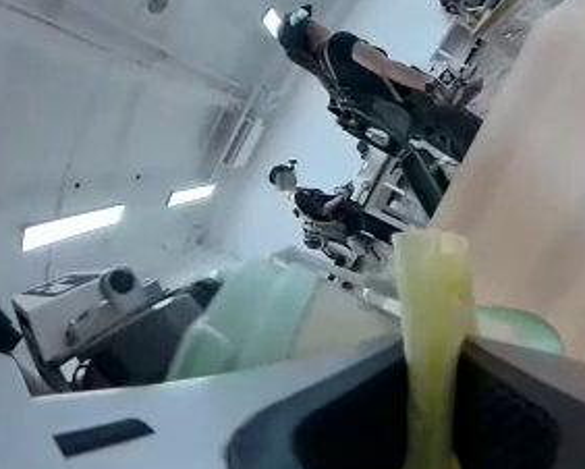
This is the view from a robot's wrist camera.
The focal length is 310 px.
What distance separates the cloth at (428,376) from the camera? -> around 8.8 centimeters
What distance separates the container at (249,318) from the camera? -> around 11.4 centimeters
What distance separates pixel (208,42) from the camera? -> around 384.1 centimeters
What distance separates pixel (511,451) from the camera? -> around 6.2 centimeters
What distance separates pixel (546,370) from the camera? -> around 6.2 centimeters
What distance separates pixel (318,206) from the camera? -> around 238.3 centimeters
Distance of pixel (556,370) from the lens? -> around 6.1 centimeters
